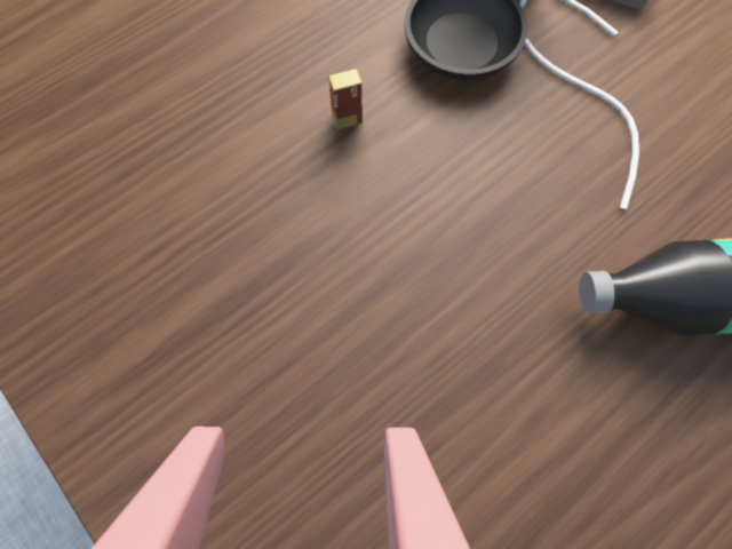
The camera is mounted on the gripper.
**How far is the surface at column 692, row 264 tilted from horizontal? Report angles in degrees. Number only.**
28

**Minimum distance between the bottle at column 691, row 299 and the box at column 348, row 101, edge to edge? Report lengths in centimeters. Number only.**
22.3

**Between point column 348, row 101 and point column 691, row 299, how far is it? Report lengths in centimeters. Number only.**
29.4

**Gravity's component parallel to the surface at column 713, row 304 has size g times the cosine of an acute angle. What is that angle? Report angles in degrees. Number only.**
51

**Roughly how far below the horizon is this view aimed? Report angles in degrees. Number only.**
70

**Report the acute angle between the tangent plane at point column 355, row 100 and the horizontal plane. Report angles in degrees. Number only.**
90

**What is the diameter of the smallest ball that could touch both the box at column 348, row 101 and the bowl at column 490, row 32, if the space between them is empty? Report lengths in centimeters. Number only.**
6.5

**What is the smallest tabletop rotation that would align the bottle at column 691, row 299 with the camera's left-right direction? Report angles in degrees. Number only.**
3

